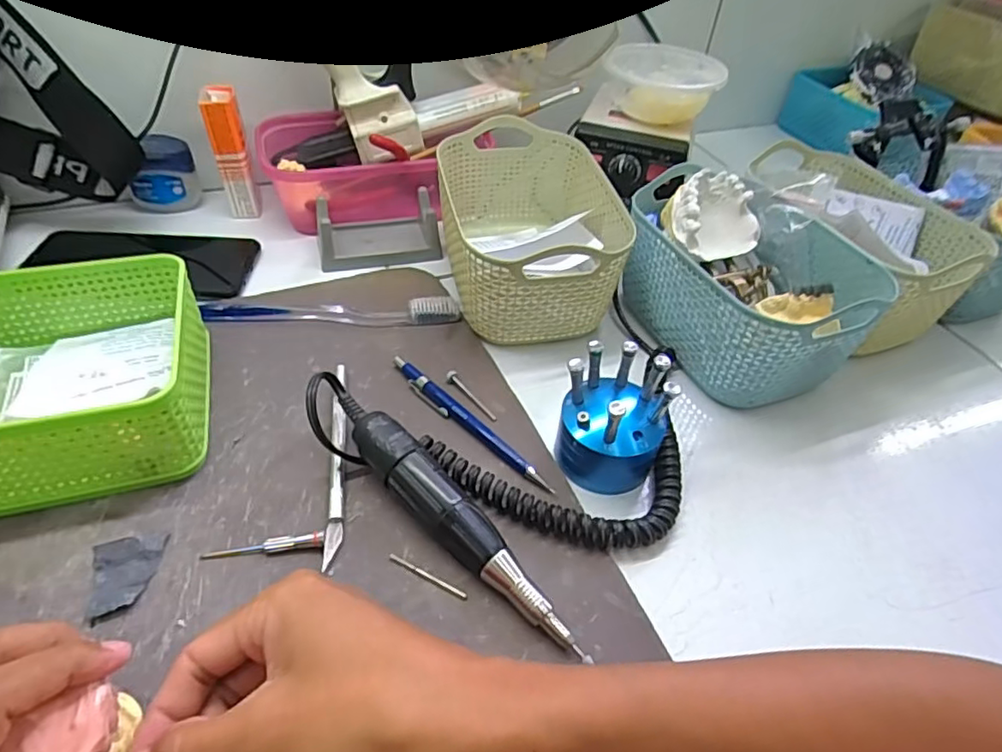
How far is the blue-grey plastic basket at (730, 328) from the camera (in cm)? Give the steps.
Opposite edges: (633, 194), (849, 358)
True size ≈ 19.0 cm
Size in the image = √((849 − 633)² + (358 − 194)²) = 271 px
Focal length ≈ 610 px
Distance = focal length × true size ÷ size in the image = 610 × 19.0 ÷ 271 = 42.8 cm
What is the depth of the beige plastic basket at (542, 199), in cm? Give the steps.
Opposite edges: (519, 116), (519, 345)
True size ≈ 17.1 cm
Size in the image = 345 − 116 = 229 px
Distance = focal length × true size ÷ size in the image = 610 × 17.1 ÷ 229 = 45.6 cm
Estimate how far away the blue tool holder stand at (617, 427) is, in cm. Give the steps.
Opposite edges: (624, 341), (624, 493)
True size ≈ 8.7 cm
Size in the image = 493 − 341 = 152 px
Distance = focal length × true size ÷ size in the image = 610 × 8.7 ÷ 152 = 34.9 cm
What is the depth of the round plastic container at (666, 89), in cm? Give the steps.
Opposite edges: (603, 63), (725, 84)
True size ≈ 11.1 cm
Size in the image = √((725 − 603)² + (84 − 63)²) = 124 px
Distance = focal length × true size ÷ size in the image = 610 × 11.1 ÷ 124 = 54.6 cm
